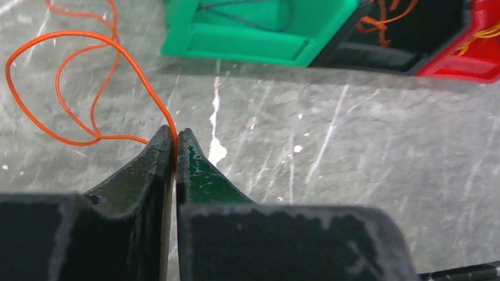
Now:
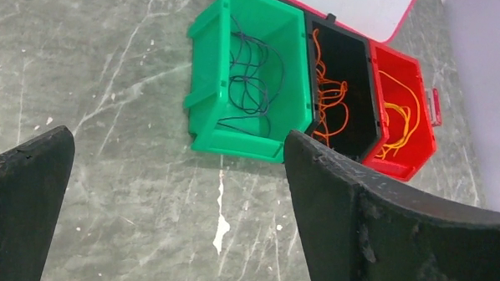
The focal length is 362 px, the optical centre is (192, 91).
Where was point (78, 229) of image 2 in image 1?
[4, 167]
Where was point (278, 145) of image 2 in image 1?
[301, 43]
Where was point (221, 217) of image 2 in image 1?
[214, 140]
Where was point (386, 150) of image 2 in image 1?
[470, 41]
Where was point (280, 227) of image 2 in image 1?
[299, 148]
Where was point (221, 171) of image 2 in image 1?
[217, 79]
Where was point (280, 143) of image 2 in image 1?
[304, 40]
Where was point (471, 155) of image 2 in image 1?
out of view
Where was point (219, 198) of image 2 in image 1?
[213, 116]
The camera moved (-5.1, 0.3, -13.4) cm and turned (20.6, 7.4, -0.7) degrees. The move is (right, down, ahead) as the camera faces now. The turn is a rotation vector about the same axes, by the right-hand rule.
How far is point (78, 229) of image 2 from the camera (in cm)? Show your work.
Same point in image 1: (4, 167)
Lens distortion: small
With the camera's turn undone = (4, 167) rotated by (-20.6, -7.4, 0.7) degrees = (-102, 333)
Shift in x = -102 − 78 = -180 px
Pixels from centre = -102 − 192 = -294 px
Depth = (focal length × move right − pixels from centre × move ahead) / shift = (362 × (-5.1) − (-294) × (-13.4)) / (-180) = (-1846.2 − 3939.6) / (-180) = -5785.8 / (-180) = 32.1 cm
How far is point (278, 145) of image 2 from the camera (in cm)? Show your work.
Same point in image 1: (301, 43)
Lens distortion: small
With the camera's turn undone = (301, 43) rotated by (-20.6, -7.4, 0.7) degrees = (252, 176)
Shift in y = 176 − 145 = 31 px
Pixels from centre = 176 − 91 = 85 px
Depth = (focal length × move down − pixels from centre × move ahead) / shift = (362 × 0.3 − 85 × (-13.4)) / 31 = (108.6 − (-1139)) / 31 = 1247.6 / 31 = 40.2 cm
